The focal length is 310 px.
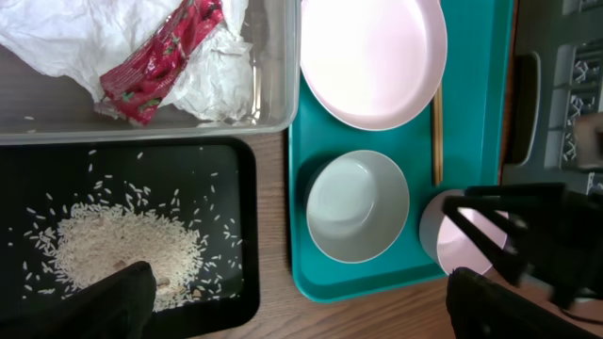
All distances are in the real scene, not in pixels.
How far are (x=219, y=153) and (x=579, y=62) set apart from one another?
1.420ft

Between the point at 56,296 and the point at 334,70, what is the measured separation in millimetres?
347

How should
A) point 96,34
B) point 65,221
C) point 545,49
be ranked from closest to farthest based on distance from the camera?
1. point 96,34
2. point 65,221
3. point 545,49

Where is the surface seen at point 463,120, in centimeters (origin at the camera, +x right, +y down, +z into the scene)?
(21.6, -6.8, 41.0)

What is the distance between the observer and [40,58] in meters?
0.240

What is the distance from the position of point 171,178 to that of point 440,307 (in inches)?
16.35

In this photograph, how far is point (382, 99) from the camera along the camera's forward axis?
0.360 m

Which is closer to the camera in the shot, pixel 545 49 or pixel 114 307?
pixel 114 307

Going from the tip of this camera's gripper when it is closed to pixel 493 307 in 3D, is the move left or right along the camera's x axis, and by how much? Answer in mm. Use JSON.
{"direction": "right", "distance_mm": 47}

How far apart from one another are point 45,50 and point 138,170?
0.117 metres

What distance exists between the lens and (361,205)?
371 mm

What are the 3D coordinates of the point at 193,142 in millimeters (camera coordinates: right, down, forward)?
(-106, -27, 298)

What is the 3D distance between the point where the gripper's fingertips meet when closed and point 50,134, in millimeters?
188

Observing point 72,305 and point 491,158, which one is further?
point 491,158

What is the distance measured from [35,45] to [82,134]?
0.110 m

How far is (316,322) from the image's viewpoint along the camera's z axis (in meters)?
0.380

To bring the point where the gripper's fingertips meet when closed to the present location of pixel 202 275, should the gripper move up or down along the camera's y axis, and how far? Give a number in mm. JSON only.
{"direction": "down", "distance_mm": 76}

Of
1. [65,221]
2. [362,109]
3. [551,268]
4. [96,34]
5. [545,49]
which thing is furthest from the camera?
[545,49]

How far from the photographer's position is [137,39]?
247 millimetres

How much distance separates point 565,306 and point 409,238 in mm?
207

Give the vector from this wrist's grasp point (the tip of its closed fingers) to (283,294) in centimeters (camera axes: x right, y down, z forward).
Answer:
(-2.2, 11.1, 26.3)

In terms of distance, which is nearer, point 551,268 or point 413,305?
point 551,268

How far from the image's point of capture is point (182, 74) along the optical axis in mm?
268

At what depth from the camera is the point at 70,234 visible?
271 millimetres

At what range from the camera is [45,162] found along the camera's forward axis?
0.259m

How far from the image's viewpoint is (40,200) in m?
0.261

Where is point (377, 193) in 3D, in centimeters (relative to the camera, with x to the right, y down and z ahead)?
(9.0, 2.7, 36.8)
